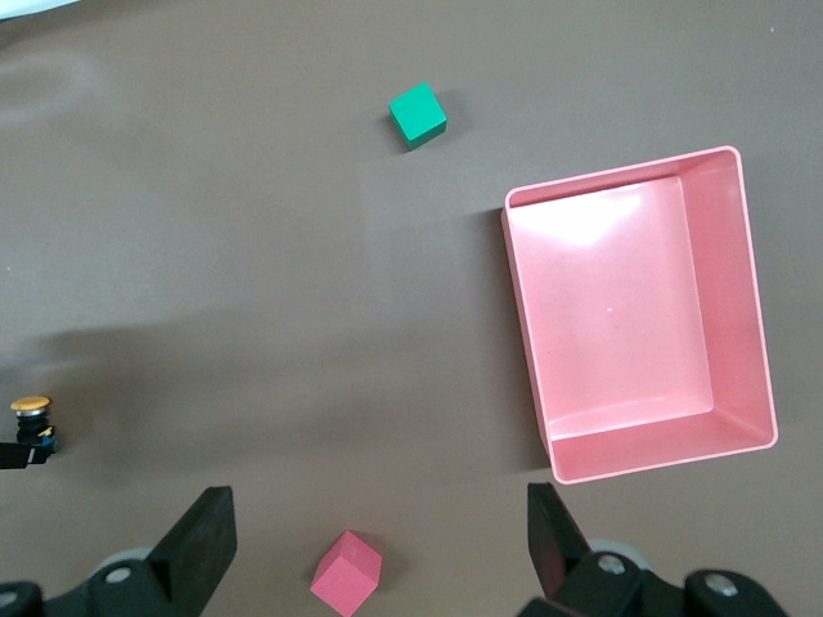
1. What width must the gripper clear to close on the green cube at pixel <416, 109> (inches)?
The green cube at pixel <416, 109>: about 2.0 inches.
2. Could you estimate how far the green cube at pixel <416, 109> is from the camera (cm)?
About 54.4 centimeters.
